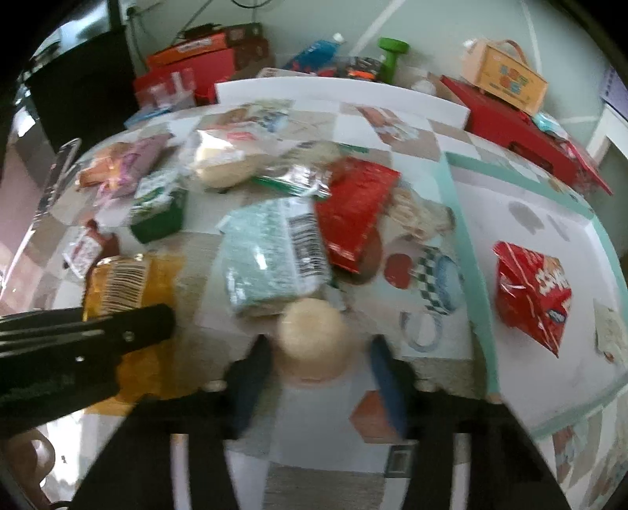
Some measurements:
What distance is the spot at (310, 284) from the camera at? No need to be exact.

11 cm

Please compute the straight-line distance between the spot at (389, 404) and the spot at (424, 125). No need to be exact.

31 cm

How far is the spot at (269, 301) from where the picture was taken? No need to be exact.

11 cm

I need to know: is the spot at (132, 145) nearer the camera than the spot at (389, 404) is?

nope

What's the camera depth reading for the spot at (294, 449)? No need to be exact.

10 cm

Roughly how far is the spot at (269, 301) from the spot at (294, 449) in the actual scene? No need to be exact.

8 cm

Along the viewing direction, how far away is the spot at (292, 410)? No need to be exact.

11 cm

I'd like the distance from the camera to the spot at (424, 125). No need to be exact.

24 cm

